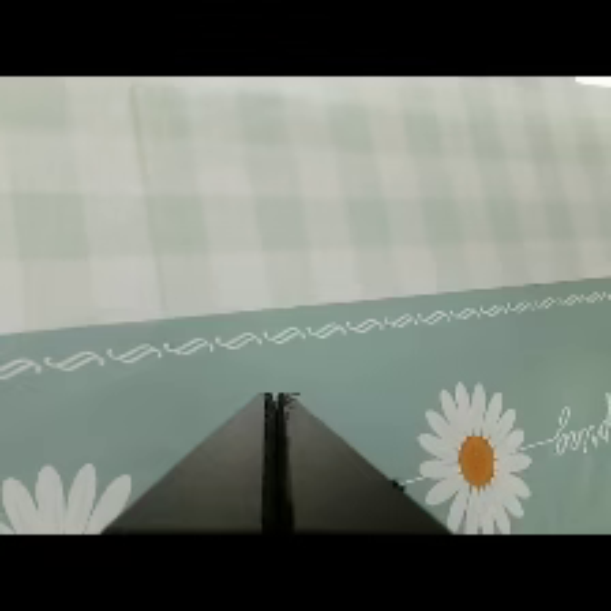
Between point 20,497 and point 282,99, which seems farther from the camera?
point 282,99

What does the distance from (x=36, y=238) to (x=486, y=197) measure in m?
0.390

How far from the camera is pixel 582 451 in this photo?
0.577 meters

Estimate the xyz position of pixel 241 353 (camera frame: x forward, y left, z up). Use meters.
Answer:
(0.426, 0.028, -0.024)

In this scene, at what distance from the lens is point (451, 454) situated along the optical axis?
49.9 cm

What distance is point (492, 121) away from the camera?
0.611 meters

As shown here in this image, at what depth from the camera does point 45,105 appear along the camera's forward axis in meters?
0.395

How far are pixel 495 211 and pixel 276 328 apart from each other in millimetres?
261

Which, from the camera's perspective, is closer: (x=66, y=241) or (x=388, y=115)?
(x=66, y=241)

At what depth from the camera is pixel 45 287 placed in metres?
0.371

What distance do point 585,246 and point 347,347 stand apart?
0.318 metres

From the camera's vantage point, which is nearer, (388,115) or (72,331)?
(72,331)

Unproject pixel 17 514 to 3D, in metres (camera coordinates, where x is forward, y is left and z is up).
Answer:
(0.338, 0.138, -0.102)

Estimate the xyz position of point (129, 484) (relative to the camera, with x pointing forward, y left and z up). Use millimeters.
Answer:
(371, 88, -95)

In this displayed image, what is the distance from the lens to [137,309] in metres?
0.397

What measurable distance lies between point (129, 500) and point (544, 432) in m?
0.361

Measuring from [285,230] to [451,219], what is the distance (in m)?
0.168

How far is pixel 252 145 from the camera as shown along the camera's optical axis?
46.6 cm

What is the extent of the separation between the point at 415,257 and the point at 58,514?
0.324m

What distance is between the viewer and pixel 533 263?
0.599 meters

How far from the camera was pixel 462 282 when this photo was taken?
21.48 inches
